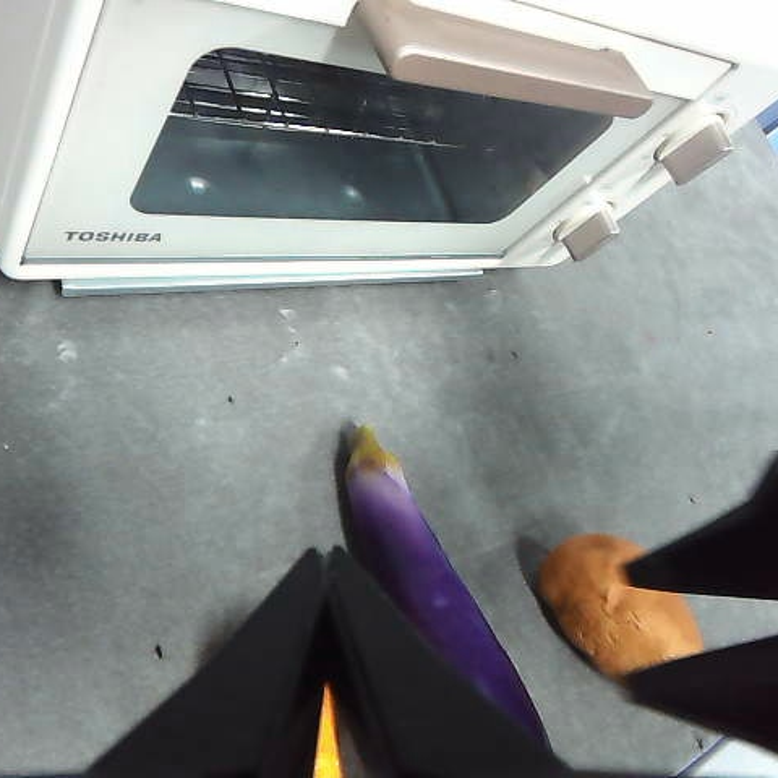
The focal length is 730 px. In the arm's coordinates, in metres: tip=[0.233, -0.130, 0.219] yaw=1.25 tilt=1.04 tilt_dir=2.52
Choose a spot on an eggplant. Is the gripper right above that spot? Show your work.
Eggplant: pixel (420, 558)
Spot straight below the gripper: (81, 752)
Gap right in the picture: about 0.128 m
Gap up in the picture: about 0.082 m
Picture right, in the arm's axes = (cos(yaw), sin(yaw)) = (cos(1.25), sin(1.25)) = (0.315, 0.949)
Picture up, in the arm's axes = (-sin(yaw), cos(yaw)) = (-0.949, 0.315)
Move = gap right * picture right + gap up * picture up = 0.128 * (0.315, 0.949) + 0.082 * (-0.949, 0.315) = (-0.037, 0.147) m
New position = tip + move = (0.233, -0.130) + (-0.037, 0.147) = (0.196, 0.017) m
Distance to move = sqrt((-0.037)^2 + 0.147^2) = 0.152 m
Lined up (within 0.02 m)? 0.152 >= 0.02, so no
